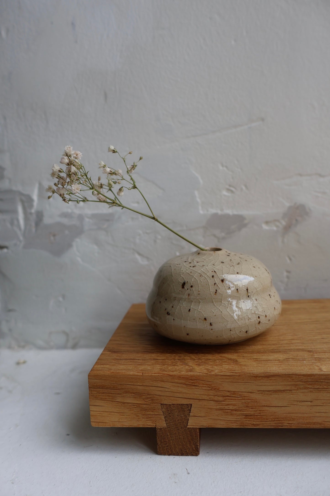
Input: What does the speckled ceramic vase at (212, 297) measure across, in cm? A rough figure will do. Digits only.
Output: 9
Input: Quick check: width of the wooden riser foot at (177, 432), in cm? A rough figure will do. Digits only.
Output: 3
Input: Distance of the wooden riser foot at (177, 432) relative to the dried flower sprig at (98, 189), in cm? A rough figure will do. Digits only.
Output: 16
Input: Looking at this photo, what's the depth of the speckled ceramic vase at (212, 297), in cm? A rough figure will do. Digits only.
Output: 30
Input: I want to know how far the dried flower sprig at (98, 189) is from the camera. [cm] A rough figure will do. Digits only.
Output: 31
